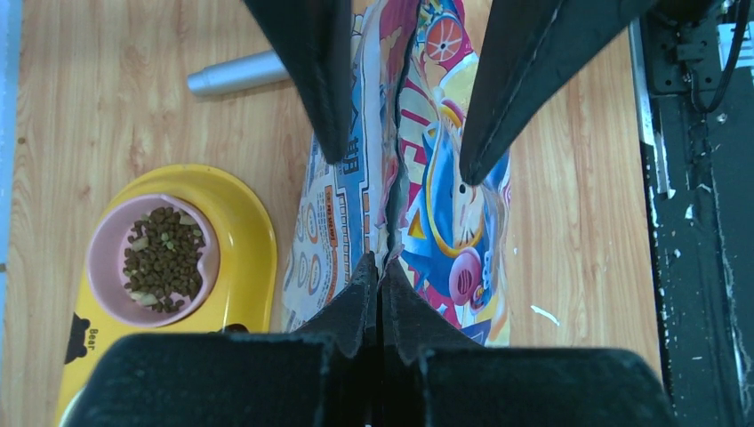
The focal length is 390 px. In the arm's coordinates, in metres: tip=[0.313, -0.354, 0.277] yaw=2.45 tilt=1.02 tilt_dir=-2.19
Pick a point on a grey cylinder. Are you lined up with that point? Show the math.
Grey cylinder: at (250, 71)
Spot straight below the gripper: (407, 265)
Error right in the picture ≈ -0.167 m
Error up in the picture ≈ 0.203 m
Picture right, in the arm's axes = (cos(yaw), sin(yaw)) = (cos(2.45), sin(2.45)) = (-0.770, 0.638)
Picture up, in the arm's axes = (-sin(yaw), cos(yaw)) = (-0.638, -0.770)
Move = error right * picture right + error up * picture up = -0.167 * (-0.770, 0.638) + 0.203 * (-0.638, -0.770) = (-0.001, -0.263) m
Goal = tip + move = (0.313, -0.354) + (-0.001, -0.263) = (0.312, -0.617) m
Distance to move = sqrt((-0.001)^2 + (-0.263)^2) = 0.263 m
Lined up (within 0.02 m)? 0.263 >= 0.02, so no
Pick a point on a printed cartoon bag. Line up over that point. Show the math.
Printed cartoon bag: at (412, 92)
Spot straight below the gripper: (407, 265)
Error right in the picture ≈ 0.012 m
Error up in the picture ≈ 0.071 m
Picture right, in the arm's axes = (cos(yaw), sin(yaw)) = (cos(2.45), sin(2.45)) = (-0.770, 0.638)
Picture up, in the arm's axes = (-sin(yaw), cos(yaw)) = (-0.638, -0.770)
Move = error right * picture right + error up * picture up = 0.012 * (-0.770, 0.638) + 0.071 * (-0.638, -0.770) = (-0.055, -0.047) m
Goal = tip + move = (0.313, -0.354) + (-0.055, -0.047) = (0.258, -0.401) m
Distance to move = sqrt((-0.055)^2 + (-0.047)^2) = 0.072 m
Lined up before the move (within 0.02 m)? 0.072 >= 0.02, so no
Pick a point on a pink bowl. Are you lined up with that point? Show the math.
Pink bowl: at (106, 257)
Spot straight below the gripper: (407, 265)
Error right in the picture ≈ -0.301 m
Error up in the picture ≈ 0.003 m
Picture right, in the arm's axes = (cos(yaw), sin(yaw)) = (cos(2.45), sin(2.45)) = (-0.770, 0.638)
Picture up, in the arm's axes = (-sin(yaw), cos(yaw)) = (-0.638, -0.770)
Move = error right * picture right + error up * picture up = -0.301 * (-0.770, 0.638) + 0.003 * (-0.638, -0.770) = (0.230, -0.194) m
Goal = tip + move = (0.313, -0.354) + (0.230, -0.194) = (0.543, -0.548) m
Distance to move = sqrt(0.230^2 + (-0.194)^2) = 0.301 m
Lined up (within 0.02 m)? 0.301 >= 0.02, so no
